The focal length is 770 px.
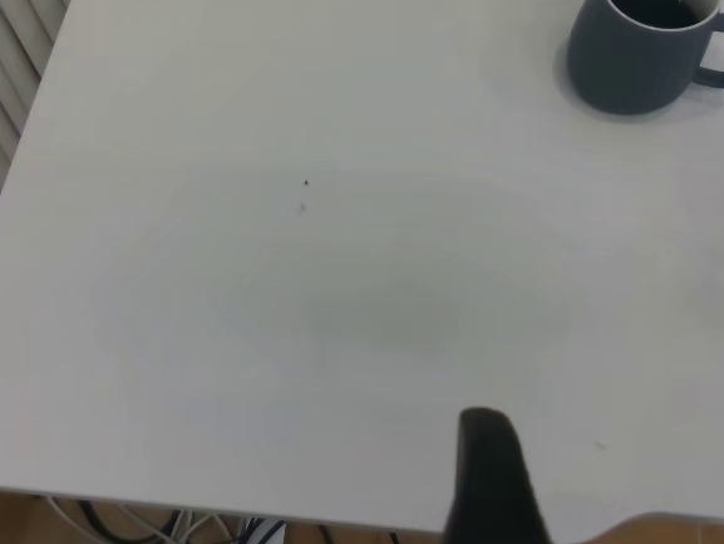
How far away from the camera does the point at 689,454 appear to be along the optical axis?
0.471 meters

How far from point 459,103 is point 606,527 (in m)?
0.324

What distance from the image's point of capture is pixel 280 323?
0.519m

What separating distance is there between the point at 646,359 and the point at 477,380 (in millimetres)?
110

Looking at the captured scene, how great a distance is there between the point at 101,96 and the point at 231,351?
0.249 metres

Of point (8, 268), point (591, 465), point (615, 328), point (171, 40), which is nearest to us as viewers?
point (591, 465)

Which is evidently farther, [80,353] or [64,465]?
[80,353]

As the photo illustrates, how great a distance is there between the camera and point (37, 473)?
47.8 centimetres

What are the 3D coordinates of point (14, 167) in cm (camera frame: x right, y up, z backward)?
(-26.2, 7.8, -58.5)

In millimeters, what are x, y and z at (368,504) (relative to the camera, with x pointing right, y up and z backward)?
(4, -140, -463)

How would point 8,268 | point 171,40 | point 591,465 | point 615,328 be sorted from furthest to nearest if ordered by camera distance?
point 171,40
point 8,268
point 615,328
point 591,465

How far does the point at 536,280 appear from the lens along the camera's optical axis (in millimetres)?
528

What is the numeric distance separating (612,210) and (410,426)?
21.6 centimetres

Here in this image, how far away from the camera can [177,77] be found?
2.042ft

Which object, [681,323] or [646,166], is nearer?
[681,323]

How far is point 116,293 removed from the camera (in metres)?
0.533

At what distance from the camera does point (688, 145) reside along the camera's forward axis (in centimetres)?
57.6

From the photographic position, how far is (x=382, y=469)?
0.472 meters

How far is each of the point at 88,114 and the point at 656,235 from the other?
43.5 cm

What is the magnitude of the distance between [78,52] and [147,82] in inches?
2.72

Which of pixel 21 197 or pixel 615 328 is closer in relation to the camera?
pixel 615 328

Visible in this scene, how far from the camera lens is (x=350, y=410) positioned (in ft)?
1.605

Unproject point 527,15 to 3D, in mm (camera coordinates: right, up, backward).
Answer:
(136, 210, -641)
